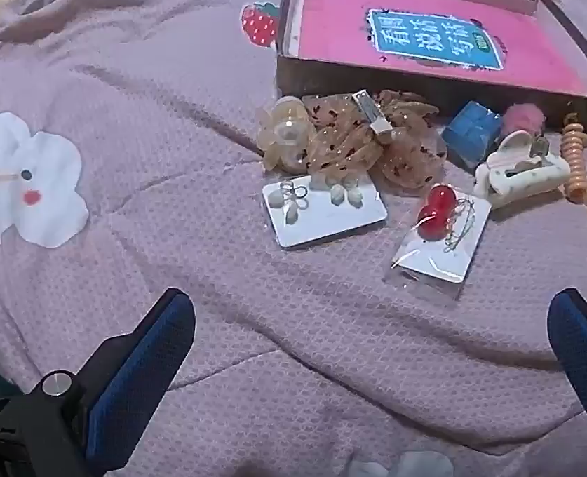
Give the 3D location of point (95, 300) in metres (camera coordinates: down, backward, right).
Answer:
(0.036, -0.219, -0.109)

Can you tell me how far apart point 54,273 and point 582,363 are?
248 millimetres

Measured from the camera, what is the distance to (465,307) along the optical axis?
22.0cm

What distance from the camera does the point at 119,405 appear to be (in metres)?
0.077

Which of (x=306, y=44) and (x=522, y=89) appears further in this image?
(x=306, y=44)

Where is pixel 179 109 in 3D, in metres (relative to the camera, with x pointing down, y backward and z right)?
(-0.087, -0.287, -0.082)

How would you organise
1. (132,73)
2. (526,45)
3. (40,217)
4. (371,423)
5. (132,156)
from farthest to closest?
(526,45) > (132,73) > (132,156) > (40,217) > (371,423)

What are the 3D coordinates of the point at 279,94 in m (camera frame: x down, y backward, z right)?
(-0.104, -0.302, -0.012)

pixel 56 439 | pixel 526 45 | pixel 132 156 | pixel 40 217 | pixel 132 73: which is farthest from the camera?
pixel 526 45

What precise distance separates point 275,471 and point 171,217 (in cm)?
14.9

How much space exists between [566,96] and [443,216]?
6.39 inches

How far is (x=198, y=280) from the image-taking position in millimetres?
225

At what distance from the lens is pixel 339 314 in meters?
0.217

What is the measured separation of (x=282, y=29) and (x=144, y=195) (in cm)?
16.9

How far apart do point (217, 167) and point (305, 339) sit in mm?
120

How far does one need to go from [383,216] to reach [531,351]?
0.115 meters

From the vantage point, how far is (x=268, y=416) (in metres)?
0.196

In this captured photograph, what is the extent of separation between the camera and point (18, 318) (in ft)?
0.672

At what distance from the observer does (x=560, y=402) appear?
0.671 ft

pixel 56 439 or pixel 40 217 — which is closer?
pixel 56 439

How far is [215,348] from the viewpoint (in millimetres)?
210

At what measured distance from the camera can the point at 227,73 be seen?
314 millimetres

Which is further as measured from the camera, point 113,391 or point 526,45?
point 526,45
